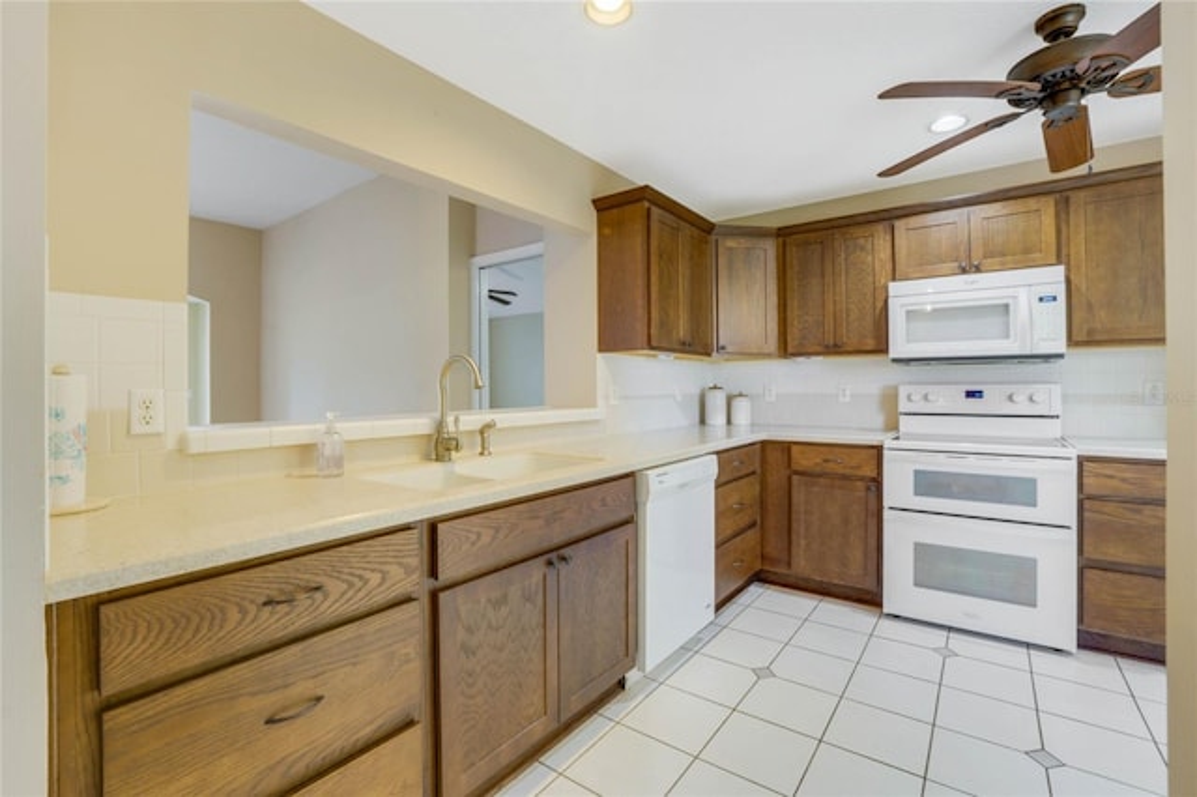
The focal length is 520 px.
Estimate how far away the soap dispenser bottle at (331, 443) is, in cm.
160.6
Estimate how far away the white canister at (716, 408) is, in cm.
359.6
